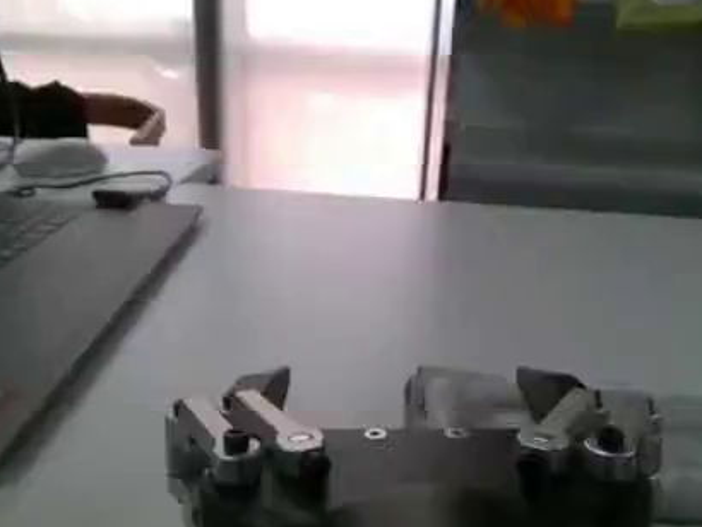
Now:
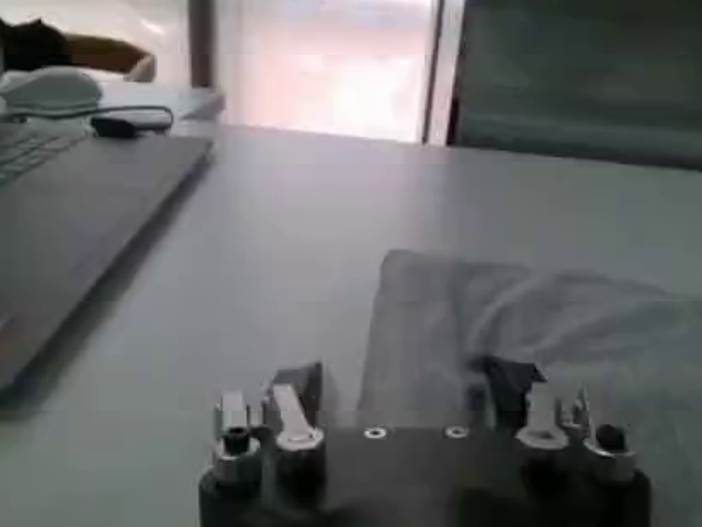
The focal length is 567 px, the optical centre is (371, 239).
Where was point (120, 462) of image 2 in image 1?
[91, 520]
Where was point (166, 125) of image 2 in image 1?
[162, 192]
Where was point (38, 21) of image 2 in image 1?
[55, 83]
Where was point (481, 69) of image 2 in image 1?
[476, 114]
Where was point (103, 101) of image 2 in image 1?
[108, 167]
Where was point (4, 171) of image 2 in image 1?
[11, 248]
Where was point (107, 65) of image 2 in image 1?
[120, 121]
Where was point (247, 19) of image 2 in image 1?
[252, 74]
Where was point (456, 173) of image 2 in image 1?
[430, 230]
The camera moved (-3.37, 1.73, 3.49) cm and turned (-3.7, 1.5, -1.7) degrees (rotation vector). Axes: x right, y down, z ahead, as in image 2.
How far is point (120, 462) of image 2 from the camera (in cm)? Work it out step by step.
Match in image 1: (91, 520)
Lens distortion: small
Corrected for the turn = (91, 520) rotated by (3.7, -1.5, 1.7) degrees = (73, 471)
Parallax in x = 73 − 120 = -47 px
Pixels from centre = 73 − 371 = -298 px
Depth = (focal length × move right − pixels from centre × move ahead) ÷ parallax = (567 × (-3.37) − (-298) × 3.49) ÷ (-47) = (-1910.79 − (-1040.02)) ÷ (-47) = -870.77 ÷ (-47) = 18.5 cm
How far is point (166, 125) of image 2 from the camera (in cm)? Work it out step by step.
Match in image 1: (162, 192)
Lens distortion: small
Corrected for the turn = (162, 192) rotated by (3.7, -1.5, 1.7) degrees = (145, 148)
Parallax in y = 148 − 125 = 23 px
Pixels from centre = 148 − 239 = -91 px
Depth = (focal length × move down − pixels from centre × move ahead) ÷ parallax = (567 × 1.73 − (-91) × 3.49) ÷ 23 = (980.91 − (-317.59)) ÷ 23 = 1298.5 ÷ 23 = 56.5 cm
